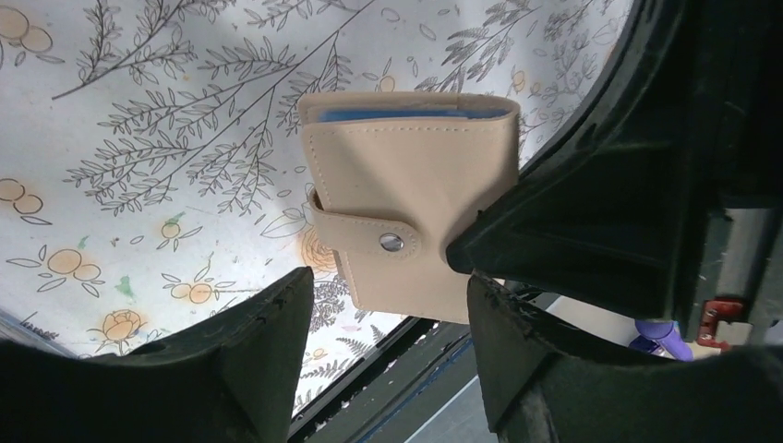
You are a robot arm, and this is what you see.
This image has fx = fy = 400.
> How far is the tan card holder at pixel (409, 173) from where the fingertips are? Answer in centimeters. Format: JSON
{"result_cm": 3.9}
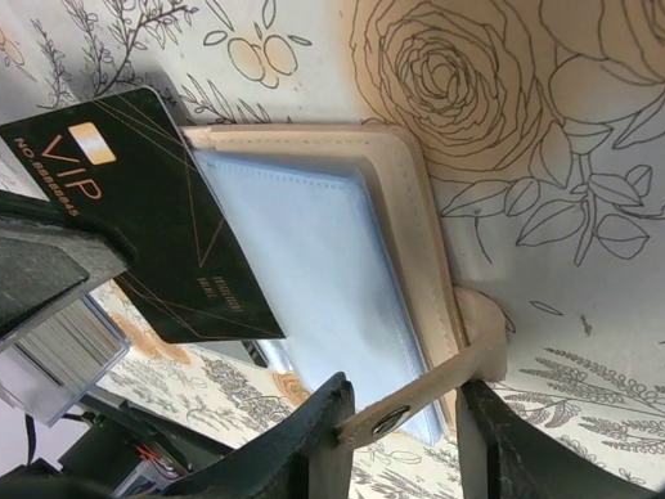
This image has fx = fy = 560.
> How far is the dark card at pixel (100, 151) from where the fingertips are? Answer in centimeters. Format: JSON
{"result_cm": 10.3}
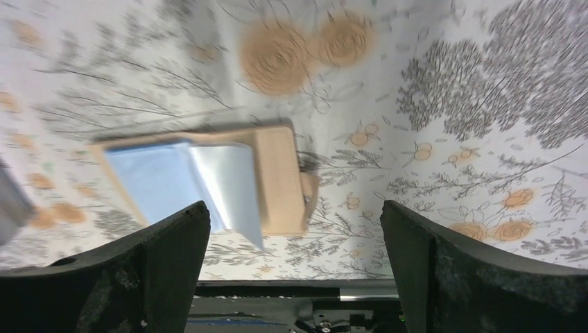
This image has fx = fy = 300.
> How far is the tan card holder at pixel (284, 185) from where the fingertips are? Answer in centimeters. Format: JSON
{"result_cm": 9.4}
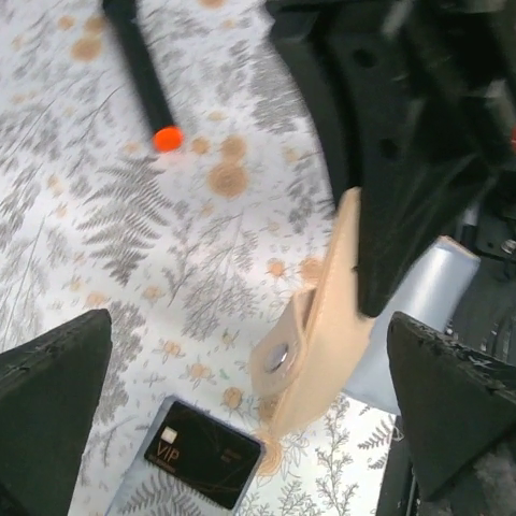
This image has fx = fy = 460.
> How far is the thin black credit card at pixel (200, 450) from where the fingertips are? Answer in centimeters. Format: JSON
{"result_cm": 27.8}
